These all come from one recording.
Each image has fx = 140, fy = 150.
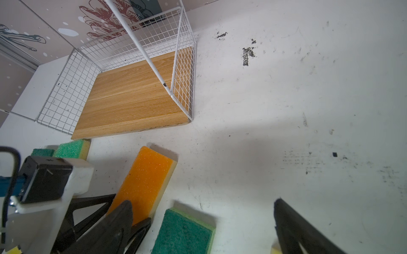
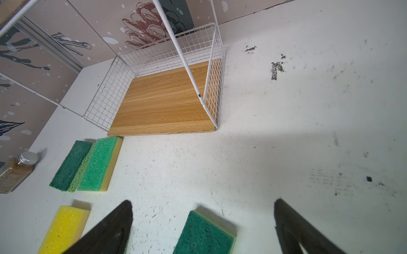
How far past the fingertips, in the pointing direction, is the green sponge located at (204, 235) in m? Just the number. 0.049
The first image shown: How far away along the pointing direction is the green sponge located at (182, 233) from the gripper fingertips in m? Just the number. 0.044
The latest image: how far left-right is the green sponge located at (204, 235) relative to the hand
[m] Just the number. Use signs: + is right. 0.004
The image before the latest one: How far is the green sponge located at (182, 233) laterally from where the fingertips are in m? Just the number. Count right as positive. -0.024
